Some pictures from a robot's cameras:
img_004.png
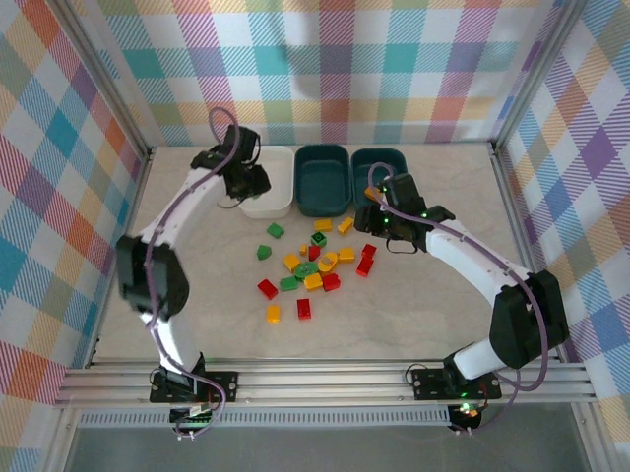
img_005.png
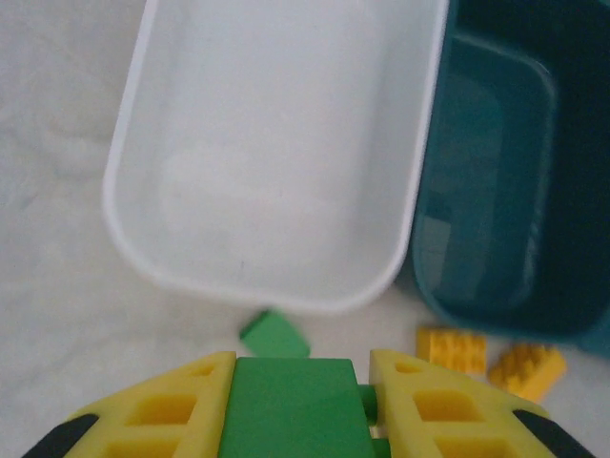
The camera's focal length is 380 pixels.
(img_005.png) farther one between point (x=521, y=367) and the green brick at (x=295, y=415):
point (x=521, y=367)
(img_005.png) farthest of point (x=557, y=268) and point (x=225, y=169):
point (x=557, y=268)
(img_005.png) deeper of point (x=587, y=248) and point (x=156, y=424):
point (x=587, y=248)
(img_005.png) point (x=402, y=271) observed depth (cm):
24.2
